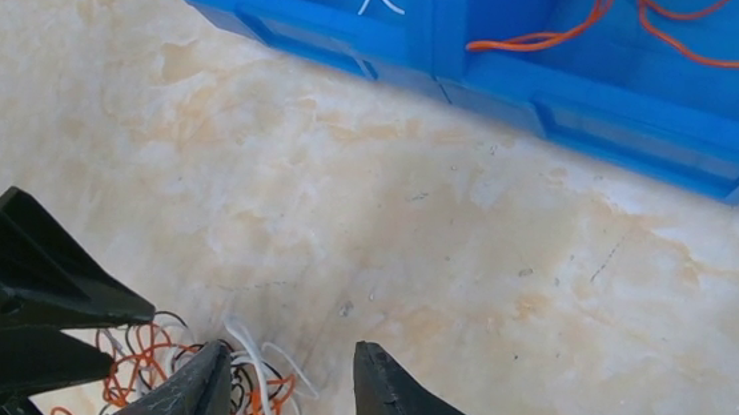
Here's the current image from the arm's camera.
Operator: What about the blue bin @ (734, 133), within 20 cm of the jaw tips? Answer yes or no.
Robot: yes
